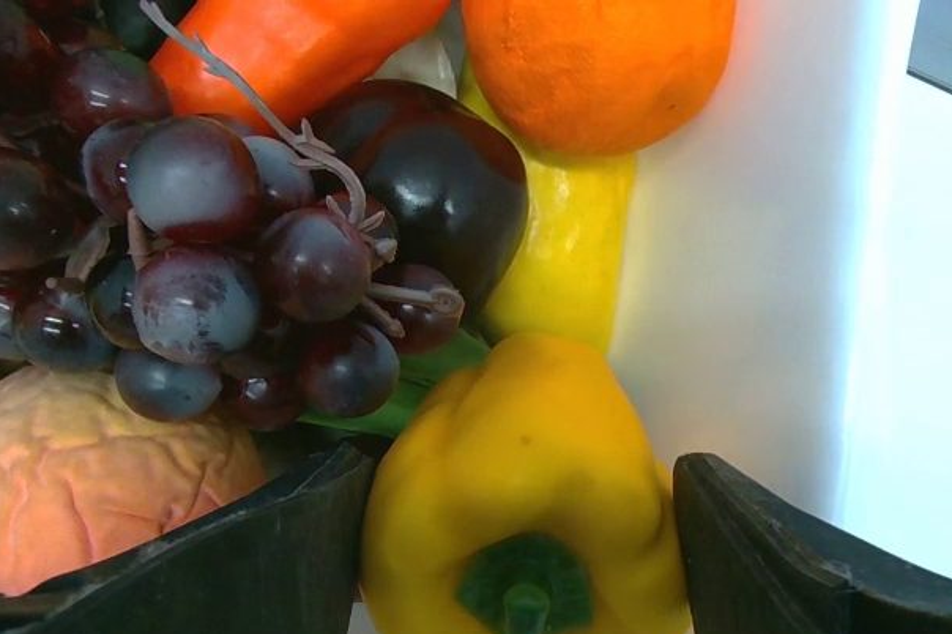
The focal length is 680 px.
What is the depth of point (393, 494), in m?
0.12
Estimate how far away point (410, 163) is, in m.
0.16
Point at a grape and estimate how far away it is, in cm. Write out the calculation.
Location: (218, 268)
Edge pixels: (196, 246), (196, 363)
Apparent span = 363 − 246 = 117 px
True span ≈ 1.9 cm
Depth = focal length × true span ÷ apparent span = 680 × 1.9 ÷ 117 = 11.0 cm
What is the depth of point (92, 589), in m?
0.07
